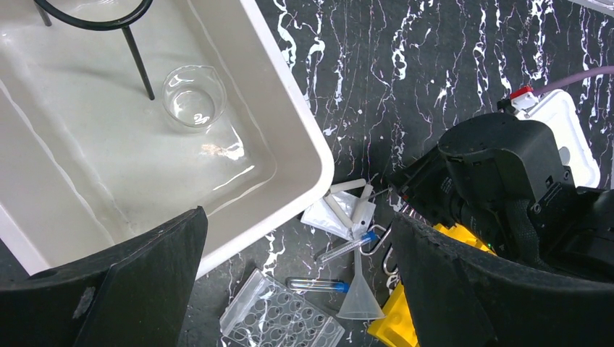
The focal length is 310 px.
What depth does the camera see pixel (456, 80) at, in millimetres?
486
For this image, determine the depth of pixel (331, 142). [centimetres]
41.4
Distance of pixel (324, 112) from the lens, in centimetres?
41.0
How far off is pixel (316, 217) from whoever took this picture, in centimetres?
40.3
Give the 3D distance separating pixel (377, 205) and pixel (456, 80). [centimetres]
23.8
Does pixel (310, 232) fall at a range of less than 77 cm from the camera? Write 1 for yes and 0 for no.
1
